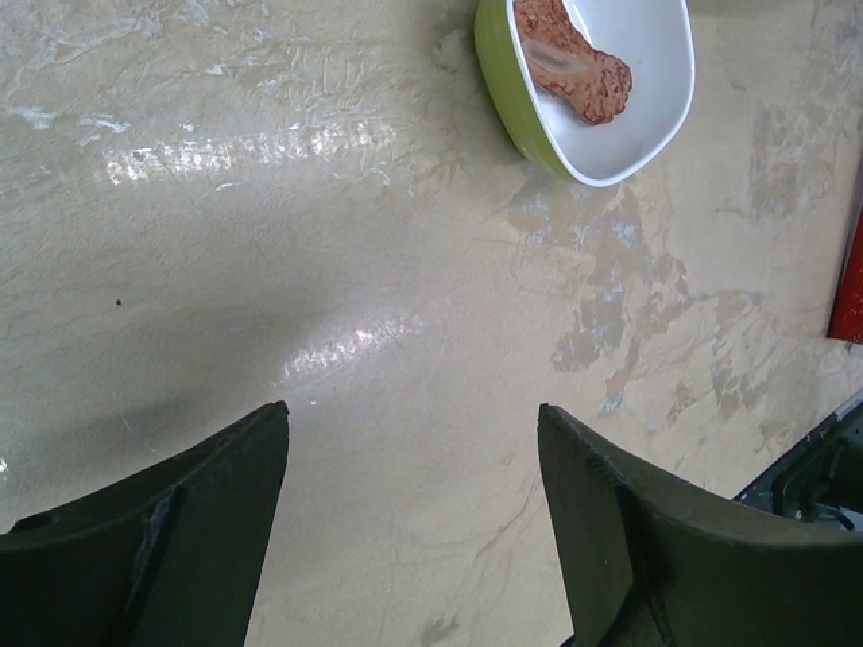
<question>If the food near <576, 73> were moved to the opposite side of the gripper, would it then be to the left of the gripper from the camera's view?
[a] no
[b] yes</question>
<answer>b</answer>
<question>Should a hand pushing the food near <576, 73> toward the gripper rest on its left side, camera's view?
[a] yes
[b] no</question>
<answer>b</answer>
